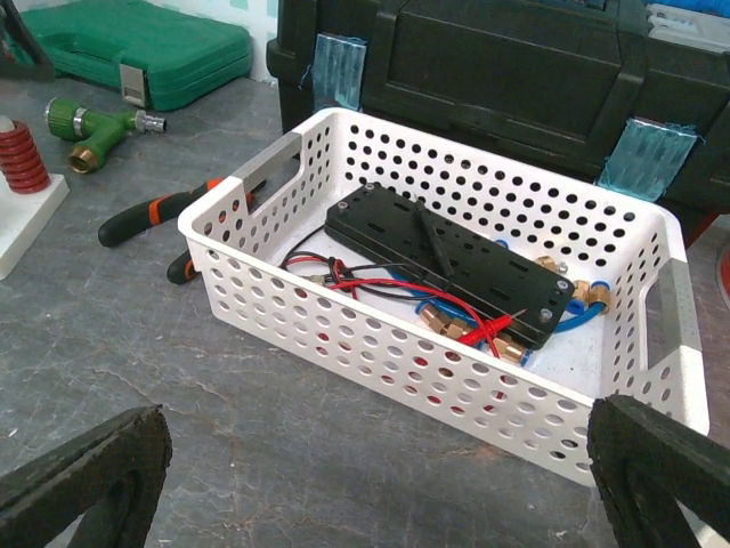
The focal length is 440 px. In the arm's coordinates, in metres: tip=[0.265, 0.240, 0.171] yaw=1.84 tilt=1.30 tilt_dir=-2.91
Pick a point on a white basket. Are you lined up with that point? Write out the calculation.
White basket: pixel (622, 240)
Spot straight below the gripper: below the image
Offset right in the image ≈ 0.216 m
Offset up in the image ≈ 0.228 m
Image right, in the arm's axes = (cos(yaw), sin(yaw)) = (cos(1.84), sin(1.84)) = (-0.266, 0.964)
Image up, in the arm's axes = (-sin(yaw), cos(yaw)) = (-0.964, -0.266)
Move = offset right × image right + offset up × image up = 0.216 × (-0.266, 0.964) + 0.228 × (-0.964, -0.266) = (-0.277, 0.148) m
New position = tip + move = (0.265, 0.240) + (-0.277, 0.148) = (-0.012, 0.388) m
Length of the move = √((-0.277)² + 0.148²) = 0.314 m
Lined up (within 0.02 m)? 0.314 ≥ 0.02, so no
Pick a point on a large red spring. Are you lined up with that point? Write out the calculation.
Large red spring: pixel (21, 164)
Spot straight below the gripper: below the image
Offset right in the image ≈ -0.263 m
Offset up in the image ≈ 0.262 m
Image right, in the arm's axes = (cos(yaw), sin(yaw)) = (cos(1.84), sin(1.84)) = (-0.266, 0.964)
Image up, in the arm's axes = (-sin(yaw), cos(yaw)) = (-0.964, -0.266)
Move = offset right × image right + offset up × image up = -0.263 × (-0.266, 0.964) + 0.262 × (-0.964, -0.266) = (-0.183, -0.323) m
New position = tip + move = (0.265, 0.240) + (-0.183, -0.323) = (0.082, -0.083) m
Length of the move = √((-0.183)² + (-0.323)²) = 0.371 m
Lined up (within 0.02 m)? 0.371 ≥ 0.02, so no
